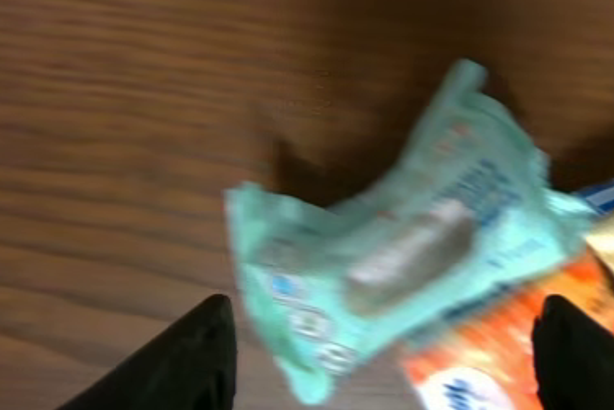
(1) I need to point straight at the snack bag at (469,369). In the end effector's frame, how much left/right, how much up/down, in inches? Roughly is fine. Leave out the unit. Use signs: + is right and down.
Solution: (1, 3)
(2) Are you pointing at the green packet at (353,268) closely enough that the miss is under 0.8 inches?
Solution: no
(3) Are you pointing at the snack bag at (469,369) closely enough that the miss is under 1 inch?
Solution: no
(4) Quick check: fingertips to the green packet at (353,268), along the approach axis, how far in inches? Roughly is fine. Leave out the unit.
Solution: 2
